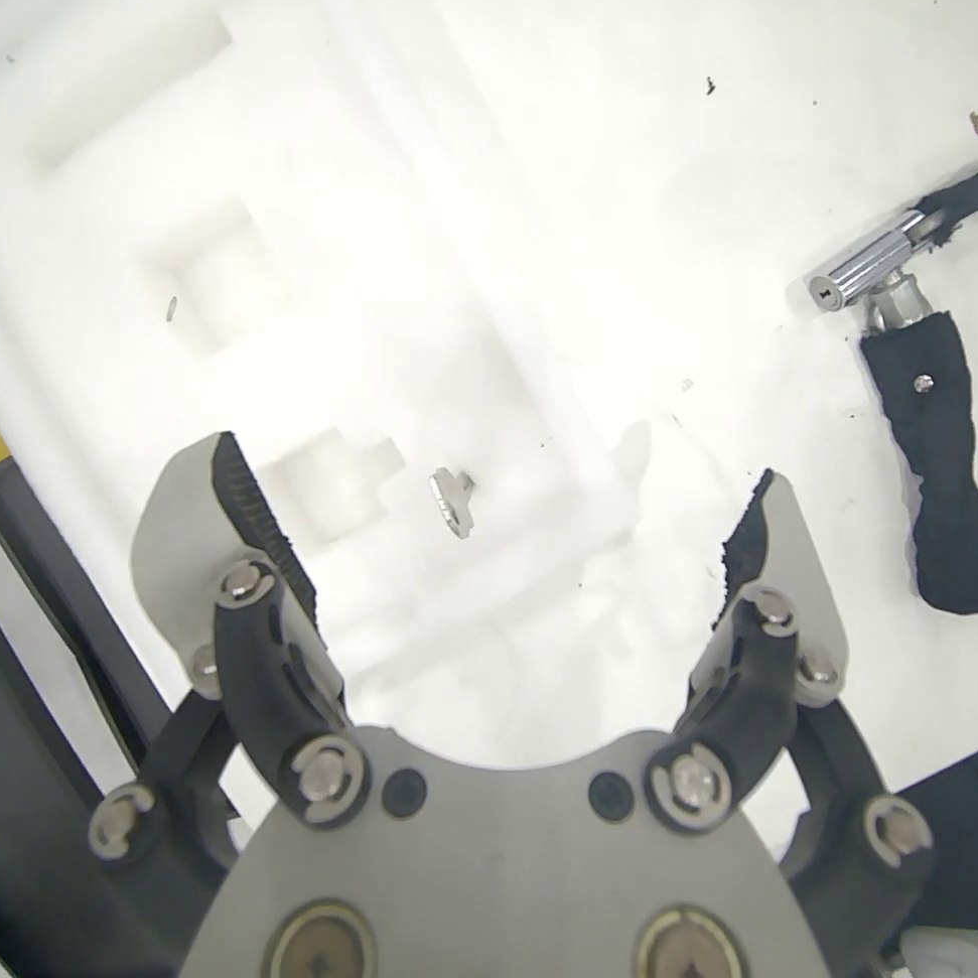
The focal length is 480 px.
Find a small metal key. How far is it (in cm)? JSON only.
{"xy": [450, 501], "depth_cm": 17.7}
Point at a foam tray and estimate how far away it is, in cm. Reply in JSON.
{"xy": [97, 217], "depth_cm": 16.8}
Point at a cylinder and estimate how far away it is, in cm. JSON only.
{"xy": [866, 270], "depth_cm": 18.7}
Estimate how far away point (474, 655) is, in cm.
22.8
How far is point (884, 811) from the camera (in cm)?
6.5
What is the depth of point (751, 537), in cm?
10.7
